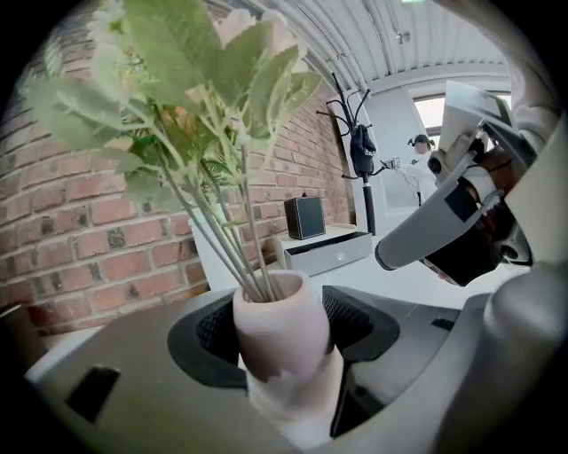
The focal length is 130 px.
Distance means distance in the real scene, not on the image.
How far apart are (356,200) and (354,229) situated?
795 millimetres

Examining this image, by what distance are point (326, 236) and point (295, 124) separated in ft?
2.070

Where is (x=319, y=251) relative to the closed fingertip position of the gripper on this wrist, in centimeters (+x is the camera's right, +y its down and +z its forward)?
(7.2, 0.6, 18.8)

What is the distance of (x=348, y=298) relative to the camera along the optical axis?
0.207 ft

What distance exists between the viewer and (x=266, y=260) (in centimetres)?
44.8

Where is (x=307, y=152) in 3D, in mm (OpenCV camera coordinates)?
(127, -407, 691)

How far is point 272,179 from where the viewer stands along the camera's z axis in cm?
49.3

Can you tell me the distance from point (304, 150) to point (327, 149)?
343mm

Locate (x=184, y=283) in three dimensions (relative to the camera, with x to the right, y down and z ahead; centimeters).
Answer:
(-24.2, 14.0, 26.4)

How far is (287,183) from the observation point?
0.552 metres

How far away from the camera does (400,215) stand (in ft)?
2.741

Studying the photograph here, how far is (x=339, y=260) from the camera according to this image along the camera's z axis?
1.010 ft

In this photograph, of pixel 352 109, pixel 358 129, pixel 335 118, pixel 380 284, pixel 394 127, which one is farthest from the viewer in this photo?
pixel 394 127

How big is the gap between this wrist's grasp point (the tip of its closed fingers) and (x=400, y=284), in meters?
0.239

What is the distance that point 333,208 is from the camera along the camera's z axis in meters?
0.884

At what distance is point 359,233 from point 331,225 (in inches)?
5.84

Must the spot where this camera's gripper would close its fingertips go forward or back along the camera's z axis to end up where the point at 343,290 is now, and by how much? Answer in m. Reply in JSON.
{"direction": "back", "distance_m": 0.036}

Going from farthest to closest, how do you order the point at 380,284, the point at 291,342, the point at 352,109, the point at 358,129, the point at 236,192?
1. the point at 352,109
2. the point at 358,129
3. the point at 236,192
4. the point at 380,284
5. the point at 291,342

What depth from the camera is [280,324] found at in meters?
0.050

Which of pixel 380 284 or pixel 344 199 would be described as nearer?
pixel 380 284

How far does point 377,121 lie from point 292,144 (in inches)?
80.27

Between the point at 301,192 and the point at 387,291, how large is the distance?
519 millimetres

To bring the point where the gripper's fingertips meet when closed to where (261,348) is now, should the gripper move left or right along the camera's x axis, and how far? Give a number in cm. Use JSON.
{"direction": "left", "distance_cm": 2.0}

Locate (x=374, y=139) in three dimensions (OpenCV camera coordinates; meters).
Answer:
(0.726, -0.701, 0.863)

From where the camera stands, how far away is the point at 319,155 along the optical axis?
0.796 metres

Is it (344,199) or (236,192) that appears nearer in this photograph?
(236,192)

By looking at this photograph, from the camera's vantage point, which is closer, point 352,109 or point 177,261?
point 177,261
